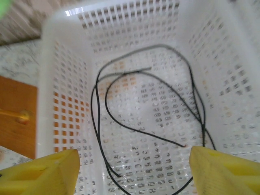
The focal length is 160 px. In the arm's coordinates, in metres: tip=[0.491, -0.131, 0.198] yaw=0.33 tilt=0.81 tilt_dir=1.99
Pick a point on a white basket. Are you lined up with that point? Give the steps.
White basket: pixel (53, 93)
Going straight down, the gripper lands at: (144, 156)
Gap right in the picture ≈ -0.114 m
Gap up in the picture ≈ 0.078 m
Picture right, in the arm's axes = (cos(yaw), sin(yaw)) = (cos(0.33), sin(0.33)) = (0.946, 0.324)
Picture up, in the arm's axes = (-sin(yaw), cos(yaw)) = (-0.324, 0.946)
Move = gap right × picture right + gap up × picture up = -0.114 × (0.946, 0.324) + 0.078 × (-0.324, 0.946) = (-0.133, 0.037) m
Target = tip + move = (0.491, -0.131) + (-0.133, 0.037) = (0.358, -0.094) m
Distance to move = √((-0.133)² + 0.037²) = 0.138 m
Lined up (within 0.02 m)? 0.138 ≥ 0.02, so no
